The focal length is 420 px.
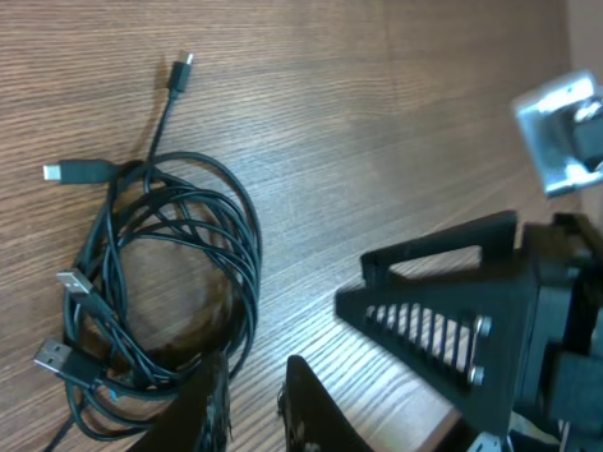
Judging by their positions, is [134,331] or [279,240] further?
[279,240]

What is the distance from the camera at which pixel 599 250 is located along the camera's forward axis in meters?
0.16

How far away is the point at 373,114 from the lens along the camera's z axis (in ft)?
1.18

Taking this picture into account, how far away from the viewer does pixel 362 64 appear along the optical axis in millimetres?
347

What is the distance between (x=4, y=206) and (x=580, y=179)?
0.764 ft

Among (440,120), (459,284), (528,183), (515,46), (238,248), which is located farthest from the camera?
(528,183)

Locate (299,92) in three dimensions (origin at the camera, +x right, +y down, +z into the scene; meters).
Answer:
(-0.002, -0.096, 0.301)

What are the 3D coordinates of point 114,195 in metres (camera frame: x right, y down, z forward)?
(-0.096, -0.015, 0.205)

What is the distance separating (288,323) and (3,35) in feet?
0.78

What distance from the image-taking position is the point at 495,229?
20.8cm

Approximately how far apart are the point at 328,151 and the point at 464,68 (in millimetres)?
234

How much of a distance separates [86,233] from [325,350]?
7.88 inches

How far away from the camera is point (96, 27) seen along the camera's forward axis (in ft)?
0.67

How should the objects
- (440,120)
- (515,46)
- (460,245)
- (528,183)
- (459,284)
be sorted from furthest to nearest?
(528,183), (515,46), (440,120), (460,245), (459,284)

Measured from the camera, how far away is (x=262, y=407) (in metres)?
0.28

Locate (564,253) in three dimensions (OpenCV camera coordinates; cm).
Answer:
(9.3, 1.0, 15.6)

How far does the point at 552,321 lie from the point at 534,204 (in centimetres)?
52.4

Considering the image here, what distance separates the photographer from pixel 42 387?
190 mm

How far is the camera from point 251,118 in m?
0.27

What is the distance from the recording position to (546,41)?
612 mm

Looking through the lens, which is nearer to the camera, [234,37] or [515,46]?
[234,37]

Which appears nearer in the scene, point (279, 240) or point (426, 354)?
point (426, 354)

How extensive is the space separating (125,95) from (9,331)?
0.434 feet
